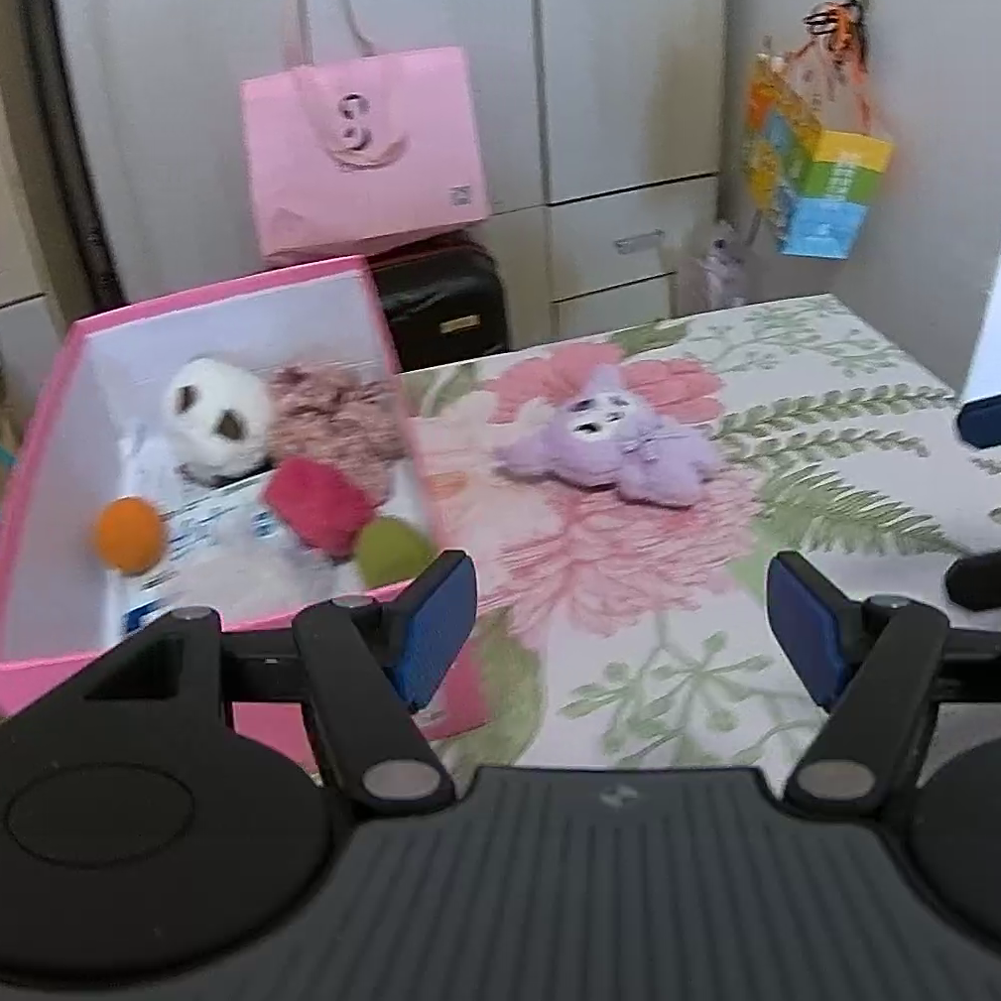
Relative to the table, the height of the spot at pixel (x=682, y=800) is twenty-four centimetres.
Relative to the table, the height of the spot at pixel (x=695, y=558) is zero centimetres.
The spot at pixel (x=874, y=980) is twenty-five centimetres above the table.
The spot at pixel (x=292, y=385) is six centimetres above the table.
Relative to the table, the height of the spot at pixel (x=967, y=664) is twenty-two centimetres.
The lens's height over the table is thirty centimetres.
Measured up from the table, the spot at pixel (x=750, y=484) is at zero centimetres.
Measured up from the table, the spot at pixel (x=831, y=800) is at twenty-four centimetres.
